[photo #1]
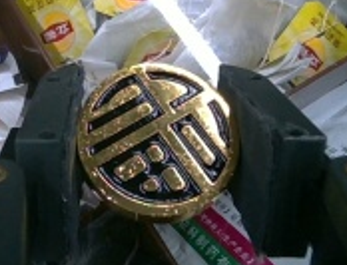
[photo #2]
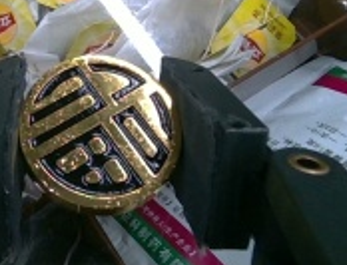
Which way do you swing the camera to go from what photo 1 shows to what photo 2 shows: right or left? Right.
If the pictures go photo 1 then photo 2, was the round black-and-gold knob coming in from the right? Yes.
